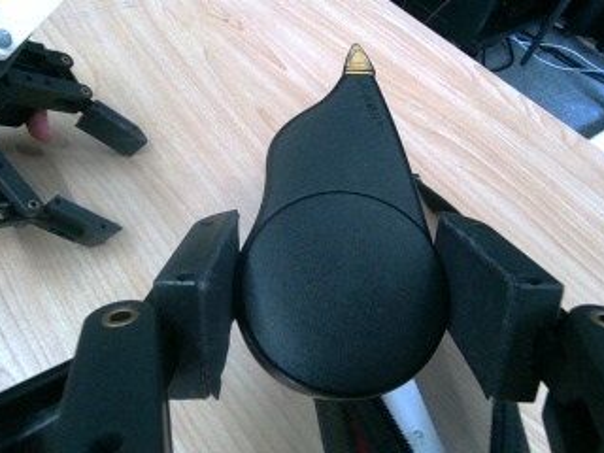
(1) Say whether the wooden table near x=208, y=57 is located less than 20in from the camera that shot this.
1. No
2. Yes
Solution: 2. Yes
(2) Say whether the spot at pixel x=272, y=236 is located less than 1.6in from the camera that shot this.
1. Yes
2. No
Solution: 2. No
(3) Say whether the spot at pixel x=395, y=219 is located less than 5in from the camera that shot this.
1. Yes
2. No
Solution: 1. Yes
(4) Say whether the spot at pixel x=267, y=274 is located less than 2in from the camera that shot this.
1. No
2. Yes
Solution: 1. No
